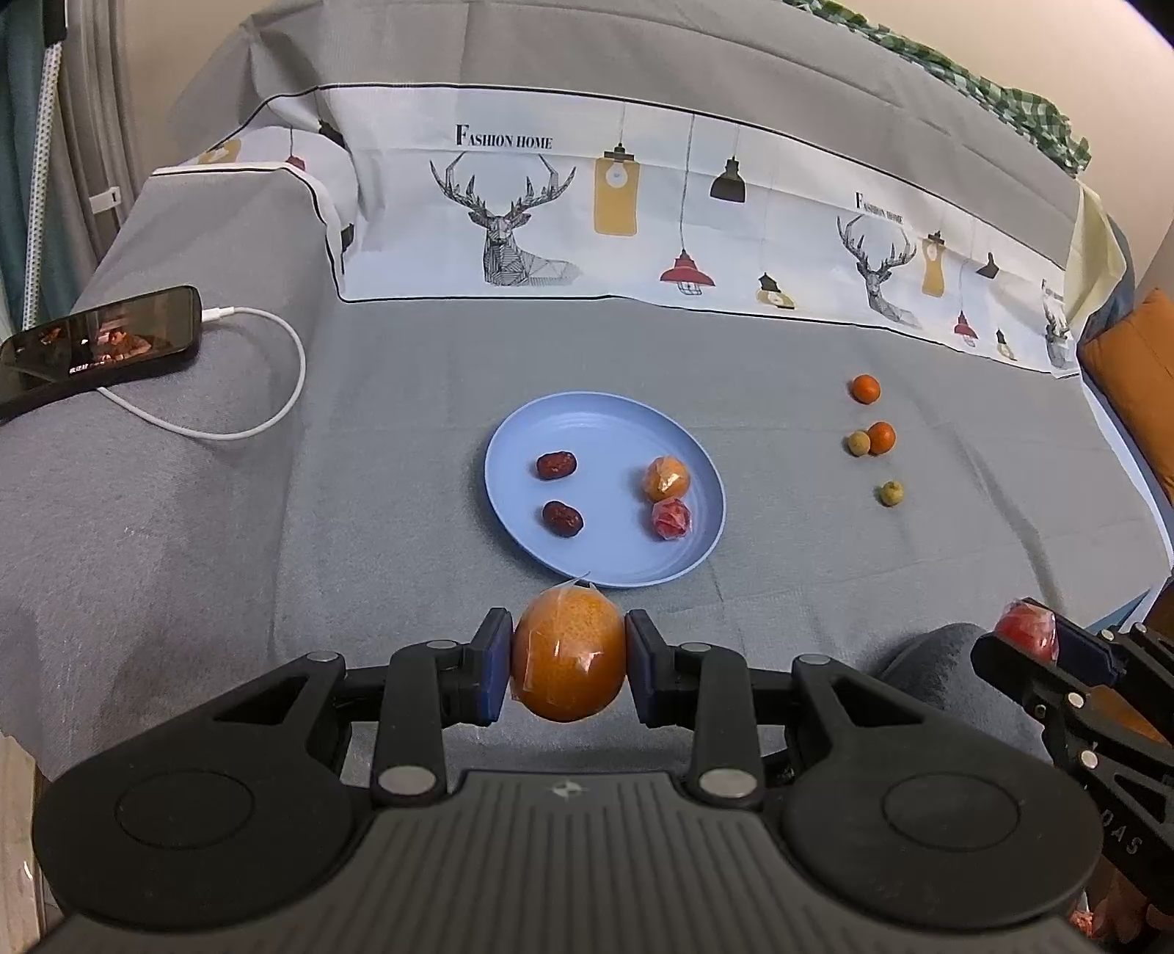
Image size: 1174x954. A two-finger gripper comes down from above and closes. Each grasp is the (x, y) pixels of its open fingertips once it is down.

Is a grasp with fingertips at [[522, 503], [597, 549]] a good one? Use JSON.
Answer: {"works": true}

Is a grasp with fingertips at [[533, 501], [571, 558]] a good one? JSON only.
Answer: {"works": false, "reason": "slips"}

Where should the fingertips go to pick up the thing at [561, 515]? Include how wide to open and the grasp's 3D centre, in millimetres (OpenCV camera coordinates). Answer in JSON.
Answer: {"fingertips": [[553, 487], [571, 565]], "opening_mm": 73, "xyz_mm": [-8, 28, 420]}

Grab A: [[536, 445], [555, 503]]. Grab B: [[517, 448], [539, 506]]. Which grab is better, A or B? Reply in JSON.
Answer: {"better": "A", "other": "slips"}

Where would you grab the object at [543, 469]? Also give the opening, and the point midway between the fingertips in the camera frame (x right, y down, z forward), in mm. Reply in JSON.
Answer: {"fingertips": [[549, 445], [565, 500]], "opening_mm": 58, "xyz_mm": [-13, -14, 451]}

